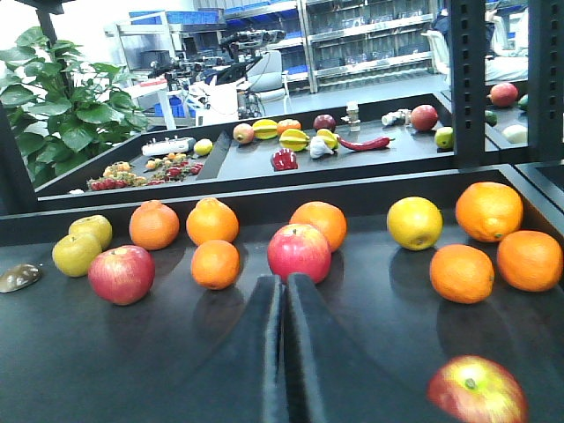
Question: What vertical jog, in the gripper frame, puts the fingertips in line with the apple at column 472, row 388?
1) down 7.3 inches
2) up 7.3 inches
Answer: 1

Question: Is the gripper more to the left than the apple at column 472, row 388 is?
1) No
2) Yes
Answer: 2

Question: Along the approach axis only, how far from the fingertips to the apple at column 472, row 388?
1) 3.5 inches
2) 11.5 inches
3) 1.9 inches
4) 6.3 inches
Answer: 4

